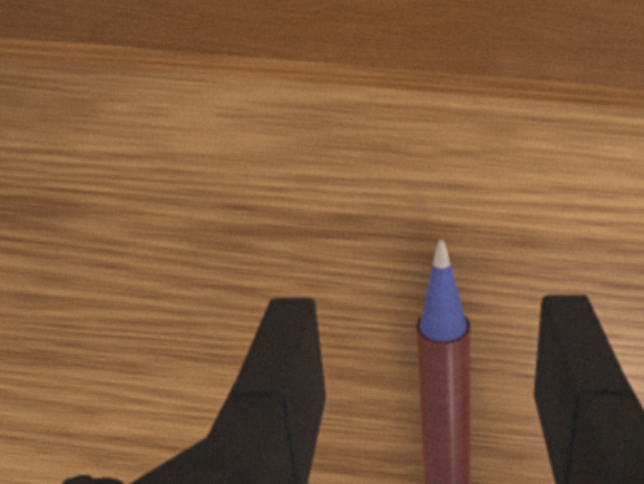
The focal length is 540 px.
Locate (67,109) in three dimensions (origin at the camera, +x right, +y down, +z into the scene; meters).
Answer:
(-0.075, -0.041, 0.174)

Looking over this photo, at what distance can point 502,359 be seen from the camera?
0.627 feet

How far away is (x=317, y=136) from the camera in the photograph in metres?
0.162

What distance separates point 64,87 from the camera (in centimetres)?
17.1

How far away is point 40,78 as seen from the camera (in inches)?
6.72

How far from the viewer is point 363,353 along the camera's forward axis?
0.661 ft

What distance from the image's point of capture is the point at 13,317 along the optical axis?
0.734 feet

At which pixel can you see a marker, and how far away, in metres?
(445, 415), 0.185 metres

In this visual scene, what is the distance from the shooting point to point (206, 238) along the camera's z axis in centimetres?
18.9

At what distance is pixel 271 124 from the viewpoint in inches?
6.41
